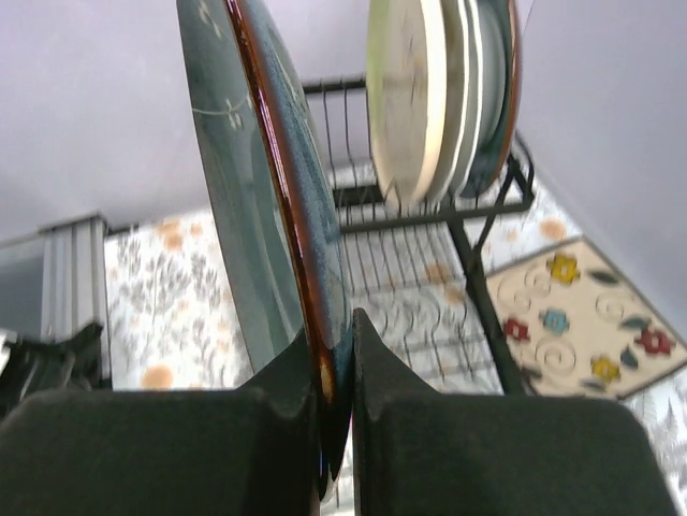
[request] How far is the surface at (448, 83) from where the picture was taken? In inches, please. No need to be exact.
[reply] 11
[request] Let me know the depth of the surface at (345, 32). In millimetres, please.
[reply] 576
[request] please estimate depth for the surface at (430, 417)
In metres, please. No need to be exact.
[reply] 0.03
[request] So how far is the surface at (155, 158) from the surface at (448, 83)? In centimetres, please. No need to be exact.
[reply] 50
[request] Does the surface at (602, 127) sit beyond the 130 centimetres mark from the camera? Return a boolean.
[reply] False
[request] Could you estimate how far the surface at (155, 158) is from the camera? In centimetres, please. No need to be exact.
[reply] 63
